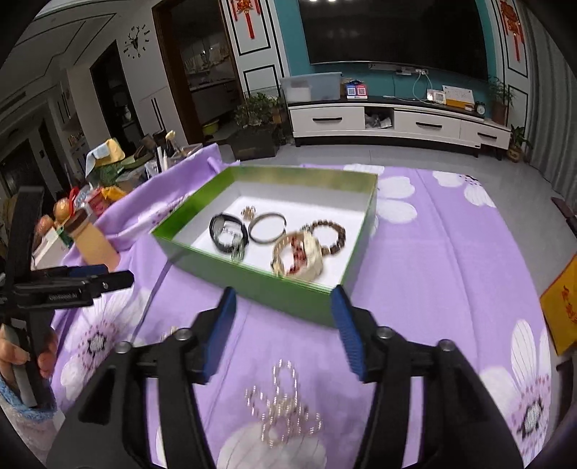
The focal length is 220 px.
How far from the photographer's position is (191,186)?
48.3 cm

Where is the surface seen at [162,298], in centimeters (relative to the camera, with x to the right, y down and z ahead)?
(-18.0, 9.3, 28.0)

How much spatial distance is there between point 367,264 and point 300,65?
1989mm

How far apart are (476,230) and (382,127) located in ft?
5.175

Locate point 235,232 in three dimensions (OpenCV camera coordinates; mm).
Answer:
(-82, -3, 357)

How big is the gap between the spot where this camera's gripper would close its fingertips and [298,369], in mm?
111

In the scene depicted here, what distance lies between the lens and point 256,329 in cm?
22.7

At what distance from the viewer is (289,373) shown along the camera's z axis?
7.25 inches

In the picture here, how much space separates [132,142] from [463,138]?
14.894 feet

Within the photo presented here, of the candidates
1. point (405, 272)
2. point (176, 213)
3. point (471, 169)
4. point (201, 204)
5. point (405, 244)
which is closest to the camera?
point (405, 272)

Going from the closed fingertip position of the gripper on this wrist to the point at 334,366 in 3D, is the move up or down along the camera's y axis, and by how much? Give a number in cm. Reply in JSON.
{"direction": "down", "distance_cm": 9.0}

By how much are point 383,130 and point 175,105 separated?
2.259m

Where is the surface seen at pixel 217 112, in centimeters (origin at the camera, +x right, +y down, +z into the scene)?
(-104.5, -188.3, 295.1)

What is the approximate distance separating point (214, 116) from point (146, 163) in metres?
3.021

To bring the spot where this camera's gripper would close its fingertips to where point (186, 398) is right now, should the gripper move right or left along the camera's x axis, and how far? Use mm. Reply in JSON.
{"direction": "left", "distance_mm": 30}

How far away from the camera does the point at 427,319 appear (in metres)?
0.193

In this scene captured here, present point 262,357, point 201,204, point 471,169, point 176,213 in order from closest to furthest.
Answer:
point 262,357 < point 176,213 < point 201,204 < point 471,169

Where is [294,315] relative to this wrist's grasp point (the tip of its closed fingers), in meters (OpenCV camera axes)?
(0.008, 0.051, 0.098)

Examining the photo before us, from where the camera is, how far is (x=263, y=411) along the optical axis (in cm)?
15.7

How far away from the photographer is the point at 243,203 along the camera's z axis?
16.75 inches

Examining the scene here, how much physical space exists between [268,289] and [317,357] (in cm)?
8.5

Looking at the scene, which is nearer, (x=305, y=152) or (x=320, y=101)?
(x=320, y=101)

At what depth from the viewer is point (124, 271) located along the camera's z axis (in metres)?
0.174

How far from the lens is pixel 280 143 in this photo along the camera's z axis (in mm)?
1825

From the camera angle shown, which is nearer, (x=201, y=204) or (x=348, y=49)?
(x=201, y=204)

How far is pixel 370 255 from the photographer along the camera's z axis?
0.276m

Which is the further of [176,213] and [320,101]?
[320,101]
